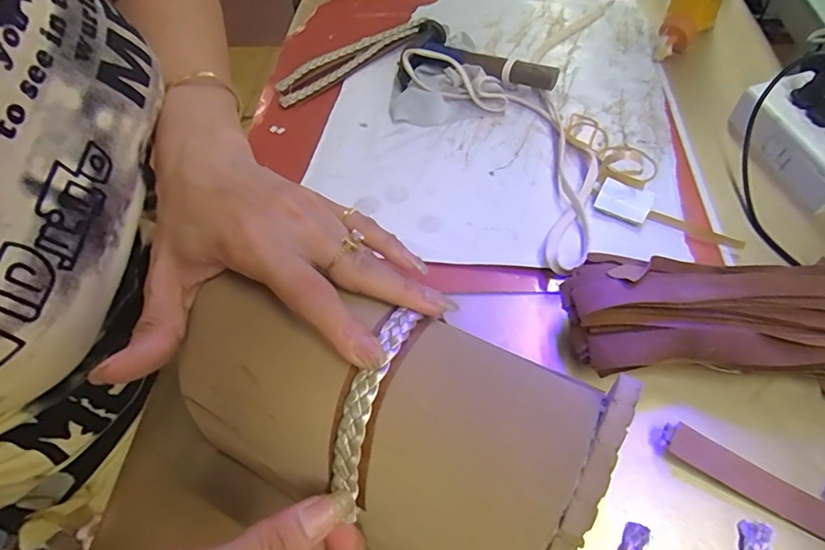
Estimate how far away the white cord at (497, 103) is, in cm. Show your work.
Edges: (410, 48), (578, 268)
Real size ≈ 24.1 cm
Apparent size = sqrt((578 - 410)^2 + (268 - 48)^2) = 277 px
Focal length ≈ 480 px
Depth = focal length * real size / apparent size = 480 * 24.1 / 277 = 41.8 cm
